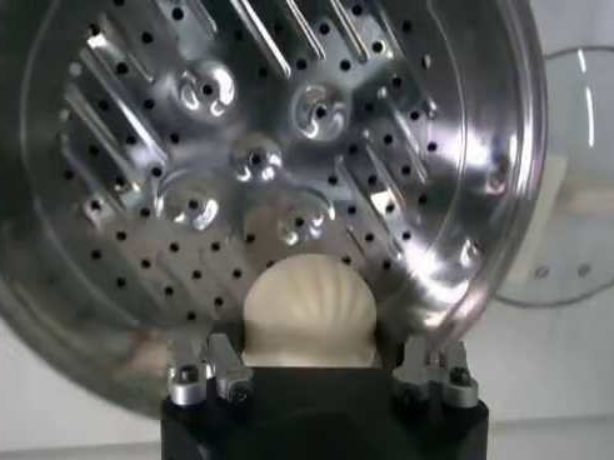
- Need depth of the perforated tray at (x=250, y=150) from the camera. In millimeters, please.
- Roughly 268 millimeters from the viewpoint.
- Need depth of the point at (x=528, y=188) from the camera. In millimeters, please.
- Roughly 224 millimeters from the viewpoint.
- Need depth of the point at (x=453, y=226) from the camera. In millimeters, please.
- Roughly 286 millimeters from the viewpoint.
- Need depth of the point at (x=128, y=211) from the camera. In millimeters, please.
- Roughly 268 millimeters from the viewpoint.
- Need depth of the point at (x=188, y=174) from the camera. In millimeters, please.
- Roughly 267 millimeters from the viewpoint.
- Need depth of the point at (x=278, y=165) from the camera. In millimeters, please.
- Roughly 273 millimeters from the viewpoint.
